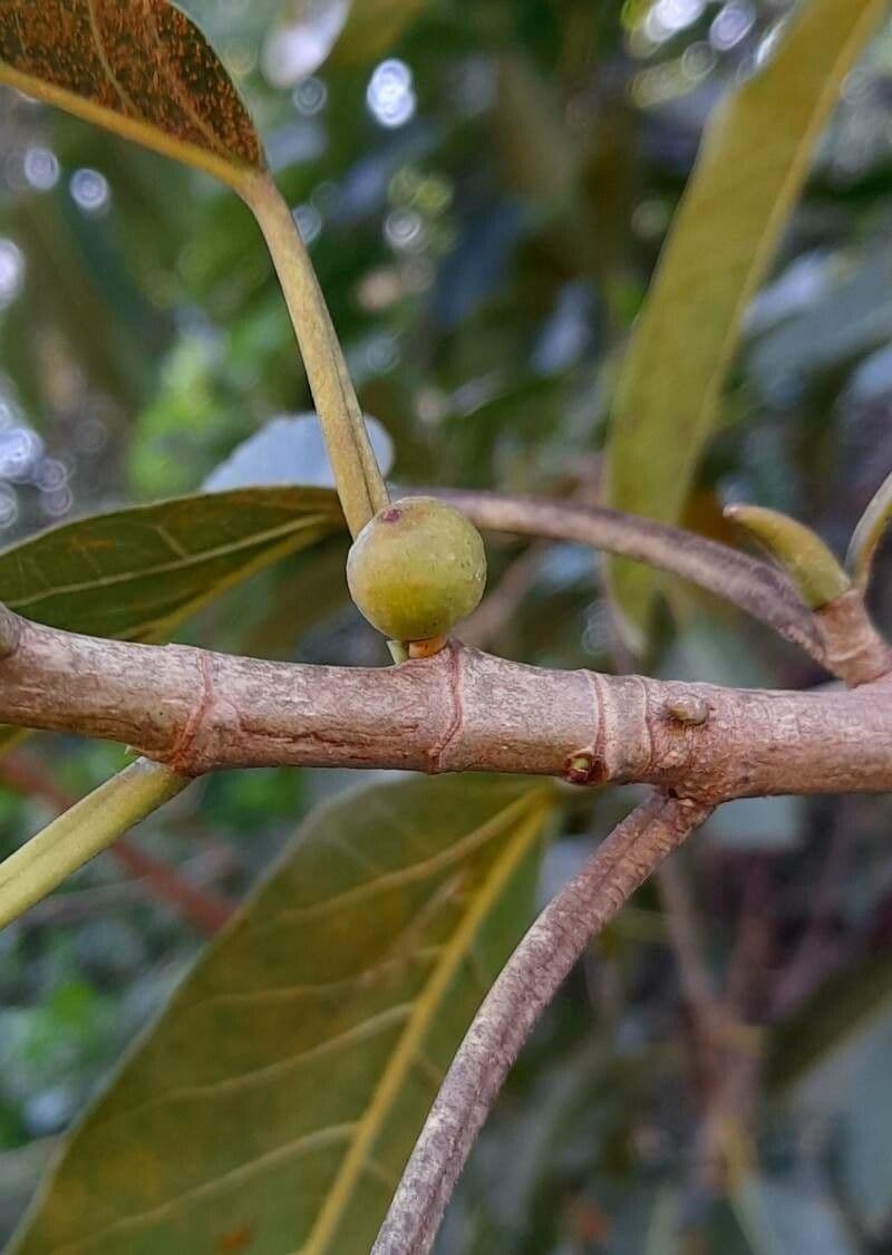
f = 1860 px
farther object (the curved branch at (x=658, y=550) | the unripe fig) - The curved branch.
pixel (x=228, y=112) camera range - 15.5 centimetres.
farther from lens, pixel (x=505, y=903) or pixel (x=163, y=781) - Pixel (x=505, y=903).
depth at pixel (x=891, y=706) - 14.2 centimetres.
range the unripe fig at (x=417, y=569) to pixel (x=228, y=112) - 5.0 centimetres.
